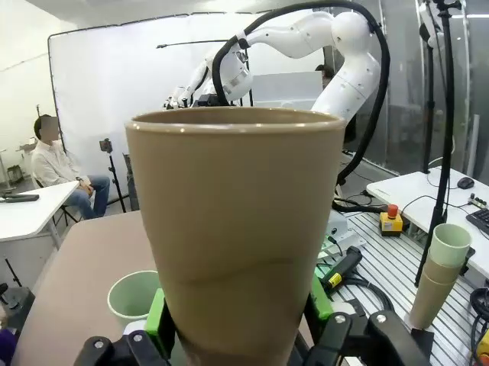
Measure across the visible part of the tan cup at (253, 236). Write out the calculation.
Actual size: about 5.6 cm
Edge pixels: (147, 236), (323, 236)
Apparent size = 323 - 147 = 176 px
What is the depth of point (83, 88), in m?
2.560
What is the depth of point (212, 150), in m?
0.059
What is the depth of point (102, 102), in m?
2.694
